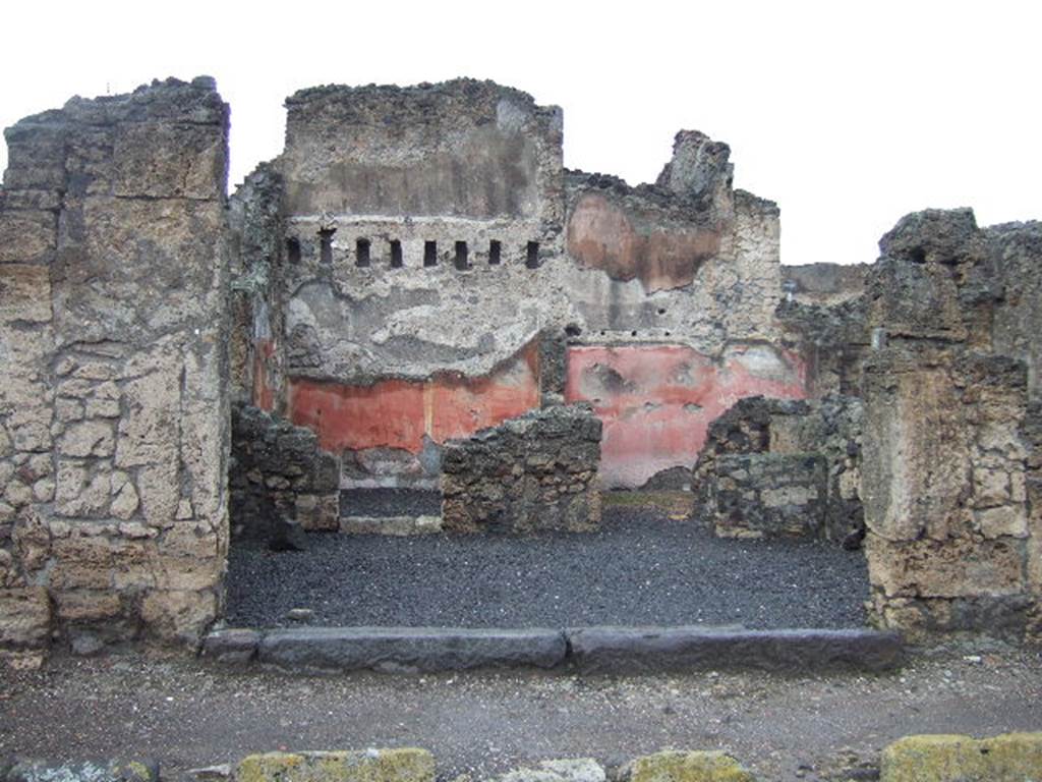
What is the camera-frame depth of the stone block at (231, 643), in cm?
466.4
